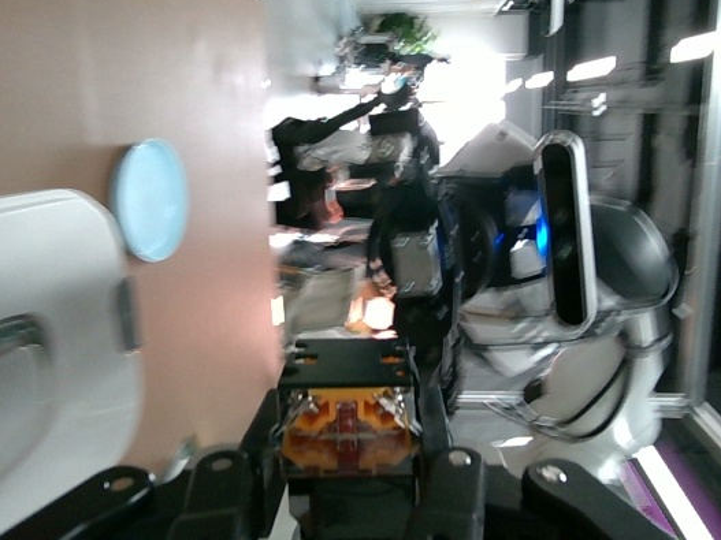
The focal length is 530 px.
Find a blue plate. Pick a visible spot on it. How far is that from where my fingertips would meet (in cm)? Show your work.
Where the fingertips would meet: pixel (354, 418), depth ≈ 16.4 cm
Blue plate: pixel (151, 190), depth ≈ 79.8 cm
Forward = object depth - fingertip depth = 79.8 - 16.4 = 63.4 cm
Right of the fingertips ≈ -34.6 cm
Down from the fingertips ≈ -10.3 cm
Straight-line distance = √(forward² + right² + down²) = √(63.4² + (-34.6)² + (-10.3)²) = 73.0 cm
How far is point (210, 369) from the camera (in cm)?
105.3
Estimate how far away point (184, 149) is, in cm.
94.1
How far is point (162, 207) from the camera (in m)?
0.829
